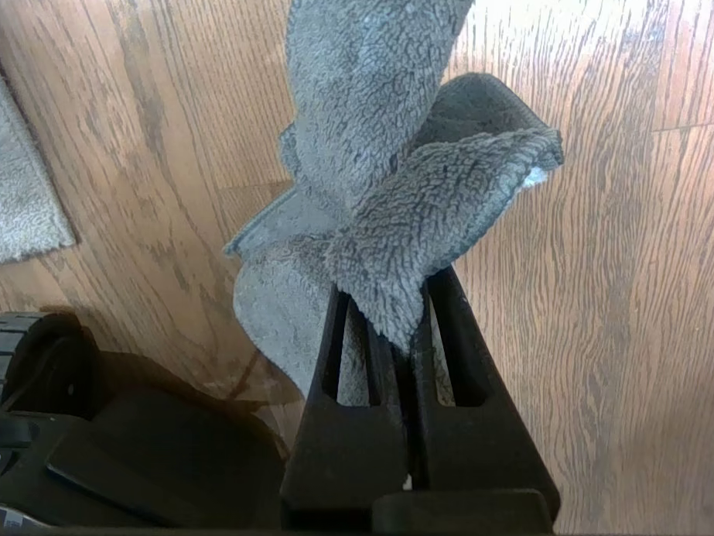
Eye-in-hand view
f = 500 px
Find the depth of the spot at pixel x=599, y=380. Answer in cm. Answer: about 53.6 centimeters
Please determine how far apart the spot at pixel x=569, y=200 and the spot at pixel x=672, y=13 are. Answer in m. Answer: about 0.155 meters
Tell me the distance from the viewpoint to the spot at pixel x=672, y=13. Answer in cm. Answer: about 38.0 centimeters
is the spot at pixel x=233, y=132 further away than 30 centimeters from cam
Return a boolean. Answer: true
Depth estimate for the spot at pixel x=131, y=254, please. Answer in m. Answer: about 0.490 meters
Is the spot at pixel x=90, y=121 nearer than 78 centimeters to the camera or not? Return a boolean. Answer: true
